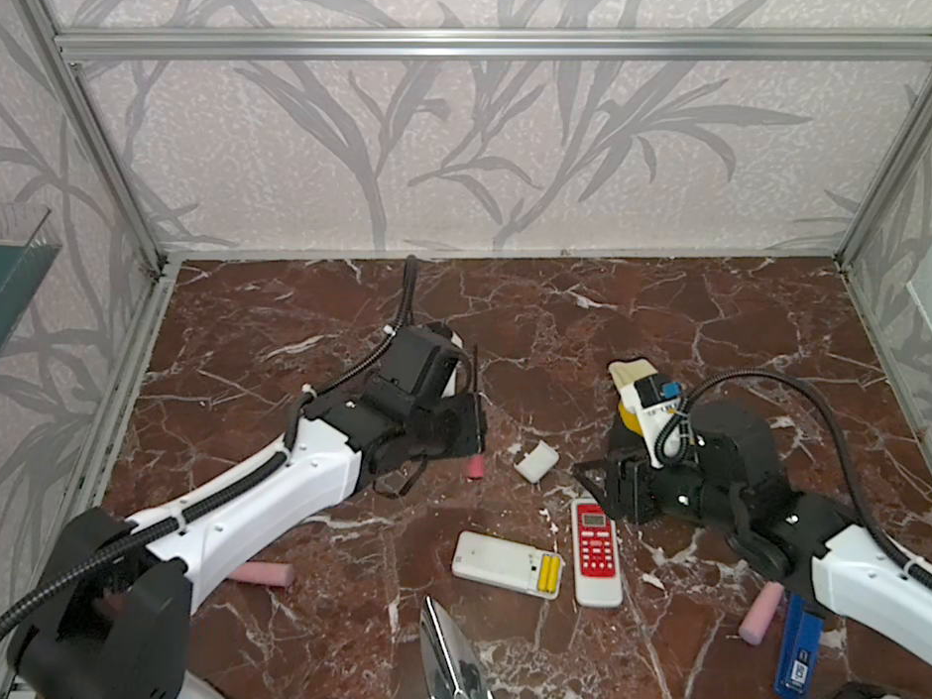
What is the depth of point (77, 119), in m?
1.032
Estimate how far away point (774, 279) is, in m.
1.220
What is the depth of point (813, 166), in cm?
116.2
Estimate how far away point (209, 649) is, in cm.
85.1
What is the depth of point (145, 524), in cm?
47.0
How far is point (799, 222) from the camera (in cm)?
124.7
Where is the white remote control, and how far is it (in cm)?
(536, 464), 100.2 cm
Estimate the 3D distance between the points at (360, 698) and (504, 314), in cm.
58.8
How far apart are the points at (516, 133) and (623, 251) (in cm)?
30.7
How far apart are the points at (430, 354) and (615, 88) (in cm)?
58.7
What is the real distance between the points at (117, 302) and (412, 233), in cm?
49.8
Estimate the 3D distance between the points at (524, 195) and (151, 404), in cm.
66.2
